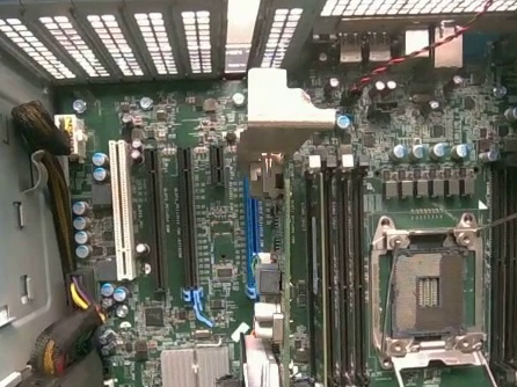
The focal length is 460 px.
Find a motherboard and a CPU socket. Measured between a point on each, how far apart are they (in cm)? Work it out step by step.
Motherboard: at (366, 248), depth ≈ 30.1 cm
CPU socket: at (426, 271), depth ≈ 30.2 cm
Gap in the image plane ≈ 4.3 cm
Depth gap = 30.2 - 30.1 = 0.1 cm
Distance = √(gap in the image plane² + depth gap²) = √(4.3² + 0.1²) = 4.3 cm
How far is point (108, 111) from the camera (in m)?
0.287
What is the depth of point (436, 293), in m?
0.305
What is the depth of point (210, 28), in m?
0.213
